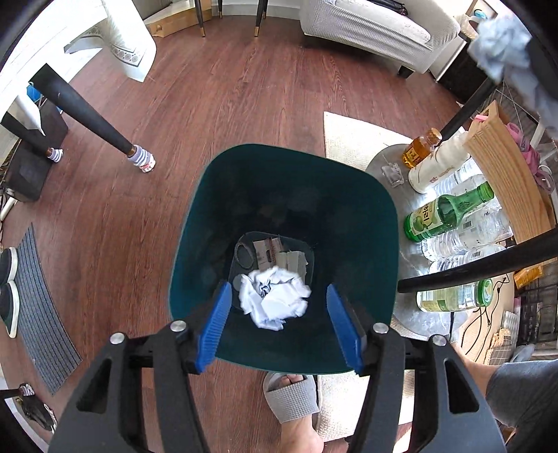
the amber bottle at 422,146 distance from viewpoint - 36.7 centimeters
which farther the dark green bin at 366,209 or point 327,256 - Point 327,256
camera range to point 236,102 - 60.1 centimeters
Euclidean the dark green bin at 366,209–point 409,100 - 93.1 centimeters
closest to lens, the low round table at 384,167 or point 409,100 - The low round table at 384,167
